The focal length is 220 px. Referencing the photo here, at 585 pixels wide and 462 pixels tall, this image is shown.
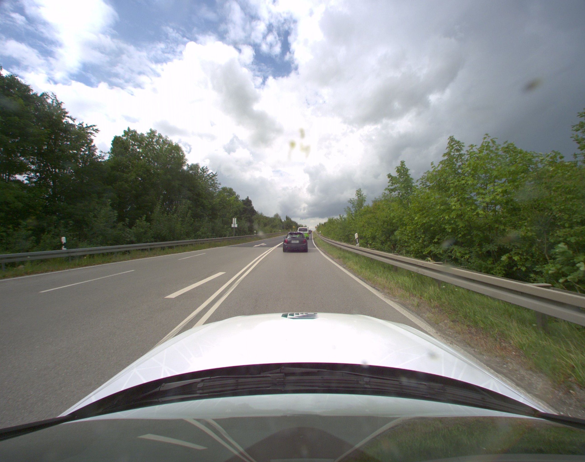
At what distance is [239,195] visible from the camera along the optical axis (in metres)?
49.6

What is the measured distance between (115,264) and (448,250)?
1423 centimetres

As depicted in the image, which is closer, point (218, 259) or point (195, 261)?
point (195, 261)

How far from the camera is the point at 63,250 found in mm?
11516

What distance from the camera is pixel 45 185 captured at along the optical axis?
19.3m

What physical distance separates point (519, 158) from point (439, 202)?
2.30 m

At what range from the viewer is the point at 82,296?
542 centimetres

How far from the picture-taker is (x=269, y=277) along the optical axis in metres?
7.08

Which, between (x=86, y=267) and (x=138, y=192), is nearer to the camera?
(x=86, y=267)

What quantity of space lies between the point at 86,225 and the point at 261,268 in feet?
46.9

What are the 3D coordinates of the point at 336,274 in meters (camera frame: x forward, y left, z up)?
(7.36, -1.35, -1.49)

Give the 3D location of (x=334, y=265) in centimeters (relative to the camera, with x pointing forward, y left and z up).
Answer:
(924, -160, -148)

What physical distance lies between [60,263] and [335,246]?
1487 centimetres

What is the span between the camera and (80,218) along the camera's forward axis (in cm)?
1412

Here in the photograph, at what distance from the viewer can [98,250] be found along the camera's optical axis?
11015 mm

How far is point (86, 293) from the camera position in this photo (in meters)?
5.58

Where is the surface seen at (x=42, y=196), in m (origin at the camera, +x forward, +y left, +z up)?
(13.38, 15.56, 2.00)

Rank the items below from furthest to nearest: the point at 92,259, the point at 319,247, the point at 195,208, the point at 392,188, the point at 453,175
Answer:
1. the point at 195,208
2. the point at 319,247
3. the point at 92,259
4. the point at 392,188
5. the point at 453,175

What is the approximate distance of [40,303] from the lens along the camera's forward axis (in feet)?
16.3

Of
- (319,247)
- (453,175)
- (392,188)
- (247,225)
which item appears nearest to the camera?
(453,175)

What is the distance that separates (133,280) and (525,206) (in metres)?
10.5

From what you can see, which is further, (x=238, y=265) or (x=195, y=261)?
(x=195, y=261)

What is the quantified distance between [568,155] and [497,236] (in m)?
3.19
